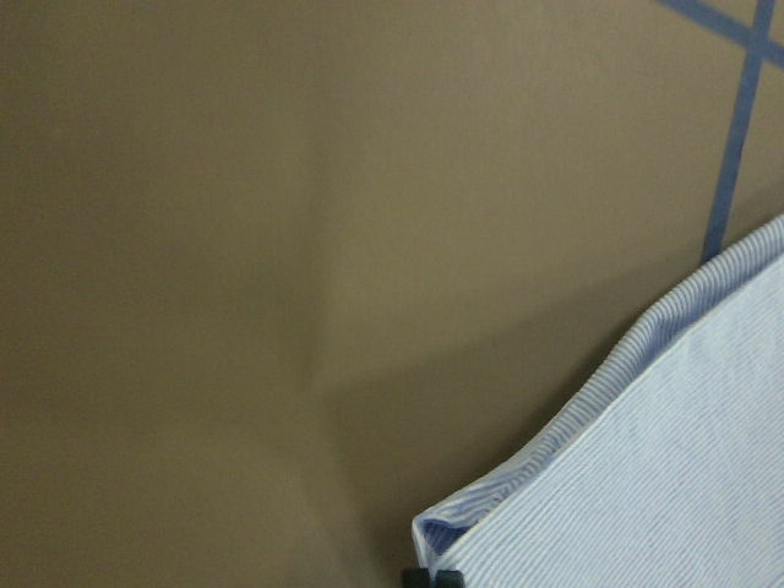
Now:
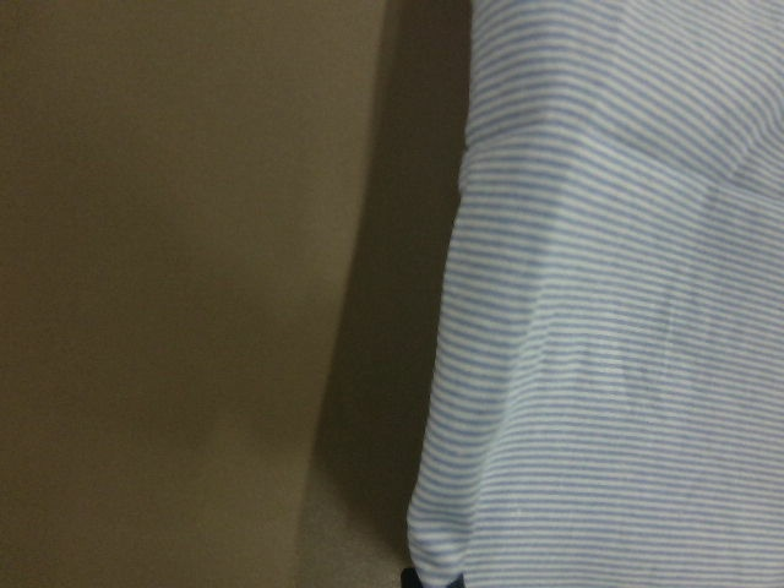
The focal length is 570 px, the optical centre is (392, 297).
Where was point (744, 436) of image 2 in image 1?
out of view
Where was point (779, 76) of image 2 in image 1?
out of view
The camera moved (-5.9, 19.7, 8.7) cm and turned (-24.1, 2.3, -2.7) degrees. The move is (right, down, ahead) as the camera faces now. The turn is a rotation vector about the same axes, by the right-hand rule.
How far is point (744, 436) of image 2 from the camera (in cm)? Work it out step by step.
Match in image 1: out of view, so can't triangulate
Depth ≈ 20.0 cm
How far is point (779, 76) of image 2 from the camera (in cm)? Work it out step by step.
Match in image 1: out of view, so can't triangulate
Depth ≈ 17.9 cm
